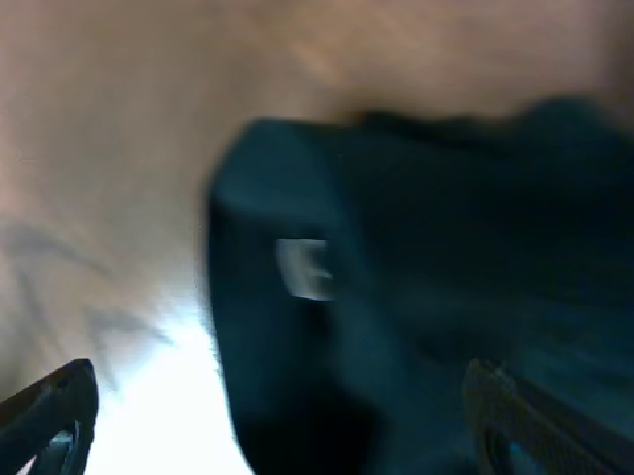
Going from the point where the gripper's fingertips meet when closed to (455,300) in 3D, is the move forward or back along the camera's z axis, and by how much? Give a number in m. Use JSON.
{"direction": "forward", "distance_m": 0.122}

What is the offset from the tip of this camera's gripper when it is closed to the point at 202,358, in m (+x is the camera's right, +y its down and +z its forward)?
(-0.067, 0.046, 0.185)

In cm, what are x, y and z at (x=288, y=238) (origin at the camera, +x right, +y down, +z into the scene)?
(-1.5, 0.0, 21.2)

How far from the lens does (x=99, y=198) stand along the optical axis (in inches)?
11.25

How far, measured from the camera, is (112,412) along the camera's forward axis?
288mm

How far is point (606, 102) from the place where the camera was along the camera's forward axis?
9.75 inches

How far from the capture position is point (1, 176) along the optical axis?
29.5 cm

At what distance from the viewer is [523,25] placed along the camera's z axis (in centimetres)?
25.2

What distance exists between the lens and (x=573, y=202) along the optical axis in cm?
23.6

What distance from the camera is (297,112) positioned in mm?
268

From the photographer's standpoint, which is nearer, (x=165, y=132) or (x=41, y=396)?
(x=41, y=396)

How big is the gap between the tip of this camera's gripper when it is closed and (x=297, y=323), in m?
0.125

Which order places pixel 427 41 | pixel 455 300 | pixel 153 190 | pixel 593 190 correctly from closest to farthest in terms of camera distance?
pixel 455 300 → pixel 593 190 → pixel 427 41 → pixel 153 190

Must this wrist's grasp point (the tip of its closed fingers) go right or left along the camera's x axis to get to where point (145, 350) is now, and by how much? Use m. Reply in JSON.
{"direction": "left", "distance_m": 0.108}

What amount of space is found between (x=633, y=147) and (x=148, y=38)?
11.71 inches

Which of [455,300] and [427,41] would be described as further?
[427,41]

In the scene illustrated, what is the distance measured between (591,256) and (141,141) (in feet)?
0.897

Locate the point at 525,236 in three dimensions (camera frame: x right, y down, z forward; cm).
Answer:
(10.6, 0.0, 23.0)

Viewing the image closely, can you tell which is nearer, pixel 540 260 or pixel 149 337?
pixel 540 260

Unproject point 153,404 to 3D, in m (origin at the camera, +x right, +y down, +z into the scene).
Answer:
(-0.112, 0.115, 0.284)

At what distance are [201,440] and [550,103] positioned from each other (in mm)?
297

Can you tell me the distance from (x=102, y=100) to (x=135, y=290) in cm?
13.4

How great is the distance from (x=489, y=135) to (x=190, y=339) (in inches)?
8.81

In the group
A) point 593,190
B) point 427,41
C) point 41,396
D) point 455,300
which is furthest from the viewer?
point 427,41

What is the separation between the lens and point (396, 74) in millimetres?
260

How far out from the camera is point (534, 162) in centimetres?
24.3

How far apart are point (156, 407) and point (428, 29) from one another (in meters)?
0.298
